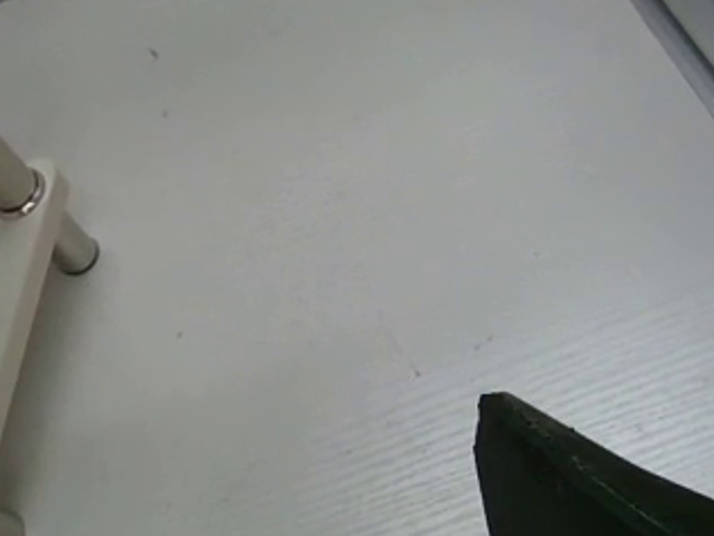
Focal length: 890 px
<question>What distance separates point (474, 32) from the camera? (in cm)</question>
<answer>50.9 centimetres</answer>
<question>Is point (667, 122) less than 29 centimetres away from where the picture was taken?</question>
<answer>No</answer>
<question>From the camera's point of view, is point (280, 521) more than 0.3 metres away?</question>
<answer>Yes</answer>
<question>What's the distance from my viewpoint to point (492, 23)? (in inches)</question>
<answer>20.1 inches</answer>
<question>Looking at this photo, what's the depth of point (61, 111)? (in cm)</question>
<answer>55.0 centimetres</answer>
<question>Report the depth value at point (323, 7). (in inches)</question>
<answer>21.5 inches</answer>
